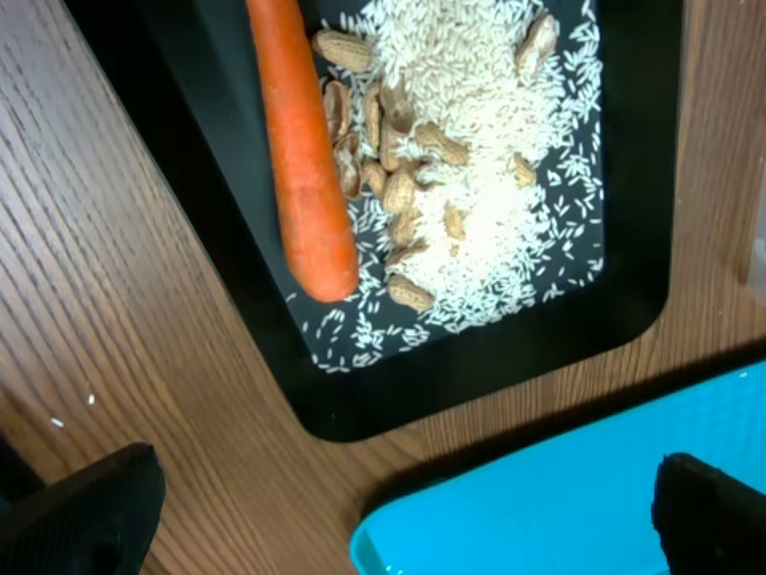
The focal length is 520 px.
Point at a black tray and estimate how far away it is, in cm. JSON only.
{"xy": [356, 404], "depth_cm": 26.9}
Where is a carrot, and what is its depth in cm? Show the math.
Position in the image: (318, 238)
Edge pixels: (272, 154), (329, 143)
Size in pixels = √((329 − 272)² + (154 − 143)²) = 58 px
Real size ≈ 2.2 cm
Distance = focal length × real size / size in pixels = 520 × 2.2 / 58 = 19.7 cm
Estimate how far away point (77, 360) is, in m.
0.242
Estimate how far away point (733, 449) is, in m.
0.417
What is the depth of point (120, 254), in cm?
22.0
